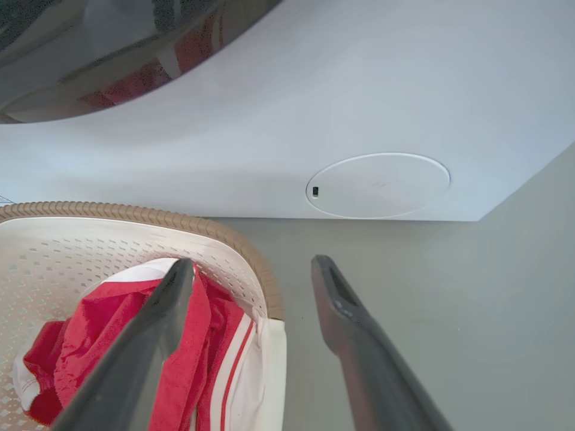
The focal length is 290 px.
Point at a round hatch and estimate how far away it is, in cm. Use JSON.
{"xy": [377, 185], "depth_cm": 21.1}
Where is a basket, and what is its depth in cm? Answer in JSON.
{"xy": [103, 210], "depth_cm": 20.8}
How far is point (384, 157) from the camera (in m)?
0.178
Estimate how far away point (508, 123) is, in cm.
13.9
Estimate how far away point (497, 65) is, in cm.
11.1
